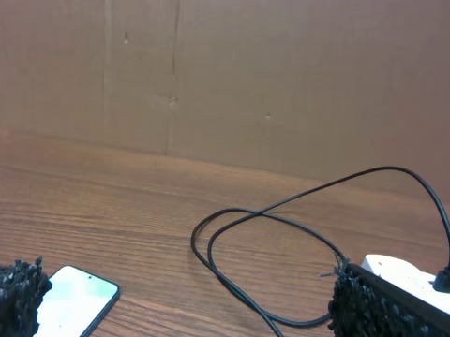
The horizontal and vertical correction to target the phone is 10.9 centimeters left and 16.8 centimeters down.
The white plug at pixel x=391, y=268 sits 34.8 centimeters from the gripper's fingertips.
